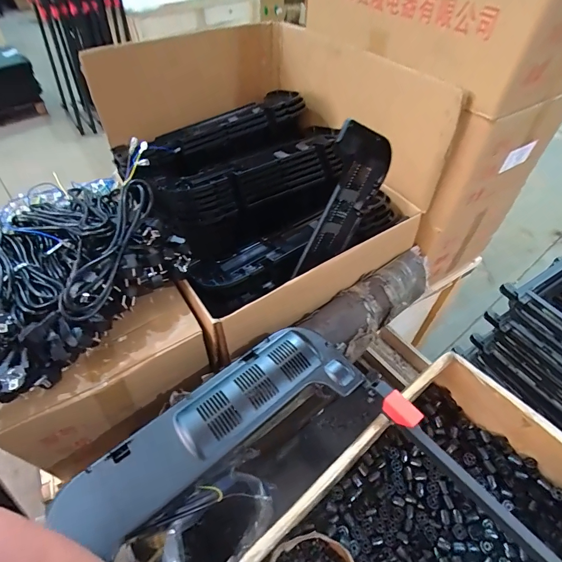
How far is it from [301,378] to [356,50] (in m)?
0.736

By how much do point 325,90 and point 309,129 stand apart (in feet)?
0.348

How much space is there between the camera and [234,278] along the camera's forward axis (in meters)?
0.704

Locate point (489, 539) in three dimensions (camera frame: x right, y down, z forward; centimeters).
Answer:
(34.9, 43.3, 59.6)

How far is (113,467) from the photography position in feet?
1.667

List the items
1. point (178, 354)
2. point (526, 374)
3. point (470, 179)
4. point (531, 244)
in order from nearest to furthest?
1. point (178, 354)
2. point (470, 179)
3. point (526, 374)
4. point (531, 244)

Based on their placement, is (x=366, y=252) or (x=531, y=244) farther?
(x=531, y=244)

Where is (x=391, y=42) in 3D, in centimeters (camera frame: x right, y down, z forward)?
(22.0, -47.4, 70.7)

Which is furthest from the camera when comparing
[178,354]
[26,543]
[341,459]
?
[178,354]

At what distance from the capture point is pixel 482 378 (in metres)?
0.647

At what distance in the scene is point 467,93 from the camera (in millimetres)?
613

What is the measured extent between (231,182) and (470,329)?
4.969 feet

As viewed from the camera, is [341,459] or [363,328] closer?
[341,459]

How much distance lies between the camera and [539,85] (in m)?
0.626

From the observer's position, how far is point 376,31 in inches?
28.70

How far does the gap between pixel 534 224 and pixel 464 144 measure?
1.927 m

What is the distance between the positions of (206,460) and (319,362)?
0.231 meters

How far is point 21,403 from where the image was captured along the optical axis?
536 mm

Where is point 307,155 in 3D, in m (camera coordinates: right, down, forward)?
(0.059, -0.283, 0.805)

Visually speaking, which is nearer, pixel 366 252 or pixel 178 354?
pixel 178 354

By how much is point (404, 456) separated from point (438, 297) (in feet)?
2.140

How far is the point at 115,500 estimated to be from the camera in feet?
1.590

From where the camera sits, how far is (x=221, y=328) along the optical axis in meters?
0.620
